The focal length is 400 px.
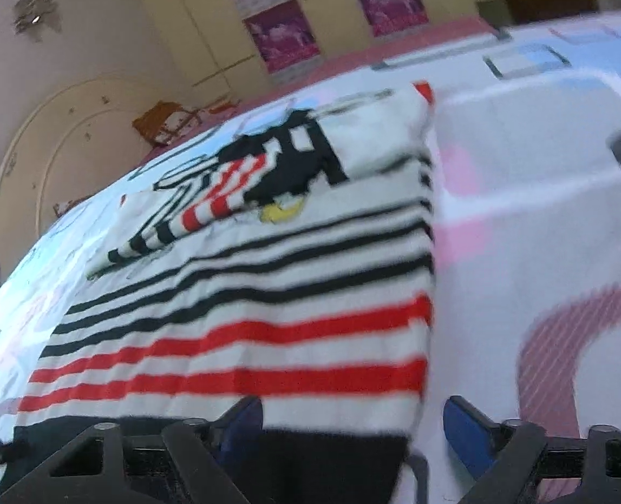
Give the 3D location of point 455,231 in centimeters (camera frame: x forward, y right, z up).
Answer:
(26.7, 9.8, 1.6)

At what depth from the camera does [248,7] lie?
234.8 centimetres

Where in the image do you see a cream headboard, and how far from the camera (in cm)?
[46, 147], 150.7 cm

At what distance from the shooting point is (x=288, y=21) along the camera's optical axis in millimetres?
2398

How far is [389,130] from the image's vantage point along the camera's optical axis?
17.13 inches

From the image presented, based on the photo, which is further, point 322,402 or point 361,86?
point 361,86

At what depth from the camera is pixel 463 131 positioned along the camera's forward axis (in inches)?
14.52

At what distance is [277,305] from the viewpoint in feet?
0.946

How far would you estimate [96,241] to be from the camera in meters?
0.694

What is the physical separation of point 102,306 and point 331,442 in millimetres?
375

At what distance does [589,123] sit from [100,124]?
211.0 centimetres

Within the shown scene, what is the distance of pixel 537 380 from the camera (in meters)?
0.161

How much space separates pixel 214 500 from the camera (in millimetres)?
60

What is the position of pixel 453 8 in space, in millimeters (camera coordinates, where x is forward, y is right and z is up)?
(2232, 884, 1655)

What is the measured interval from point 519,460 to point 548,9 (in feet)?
11.424

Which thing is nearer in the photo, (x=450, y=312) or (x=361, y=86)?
(x=450, y=312)

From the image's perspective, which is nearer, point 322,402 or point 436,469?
point 436,469

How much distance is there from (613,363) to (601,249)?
0.080 meters

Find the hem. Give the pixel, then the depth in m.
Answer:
(332, 462), 0.177 m

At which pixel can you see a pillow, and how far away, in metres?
(164, 118), 2.191 metres
